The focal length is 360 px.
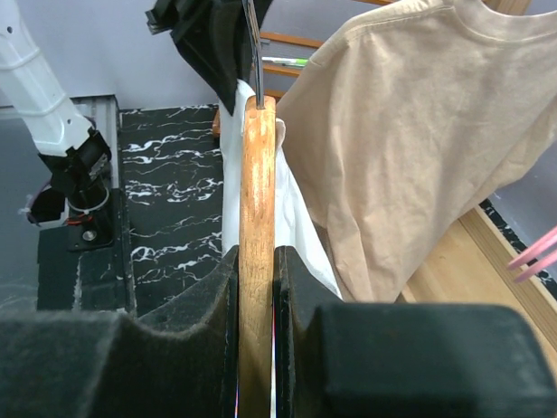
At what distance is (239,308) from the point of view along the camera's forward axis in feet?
0.349

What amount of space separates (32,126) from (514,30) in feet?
1.905

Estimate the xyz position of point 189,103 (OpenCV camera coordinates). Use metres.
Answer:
(-0.214, -0.253, 0.856)

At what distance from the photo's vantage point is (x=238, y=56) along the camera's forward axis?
0.288 meters

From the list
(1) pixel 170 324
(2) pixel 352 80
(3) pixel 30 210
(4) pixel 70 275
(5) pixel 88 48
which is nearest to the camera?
(1) pixel 170 324

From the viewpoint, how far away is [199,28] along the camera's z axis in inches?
10.76

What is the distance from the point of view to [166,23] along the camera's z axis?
0.285m

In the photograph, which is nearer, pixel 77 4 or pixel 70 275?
pixel 70 275

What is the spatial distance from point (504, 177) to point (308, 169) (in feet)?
1.037

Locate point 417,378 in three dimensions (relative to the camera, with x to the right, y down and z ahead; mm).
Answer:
(12, 15, 30)

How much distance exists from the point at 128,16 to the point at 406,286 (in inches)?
28.00

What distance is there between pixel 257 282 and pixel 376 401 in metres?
0.080

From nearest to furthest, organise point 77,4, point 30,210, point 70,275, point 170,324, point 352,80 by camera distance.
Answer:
point 170,324, point 352,80, point 70,275, point 30,210, point 77,4

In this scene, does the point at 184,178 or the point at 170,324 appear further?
the point at 184,178

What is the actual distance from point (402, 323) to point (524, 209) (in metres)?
0.802

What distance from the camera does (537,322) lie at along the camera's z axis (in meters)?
0.560

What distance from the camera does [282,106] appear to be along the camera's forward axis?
0.377m

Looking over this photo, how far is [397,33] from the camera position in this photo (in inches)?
12.64

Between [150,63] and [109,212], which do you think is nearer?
[109,212]

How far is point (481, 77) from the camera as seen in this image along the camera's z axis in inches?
15.32

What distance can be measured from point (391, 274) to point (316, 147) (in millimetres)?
214

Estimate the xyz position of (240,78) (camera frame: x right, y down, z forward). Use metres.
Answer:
(-0.032, -0.112, 0.306)

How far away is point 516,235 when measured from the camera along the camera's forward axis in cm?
68.2
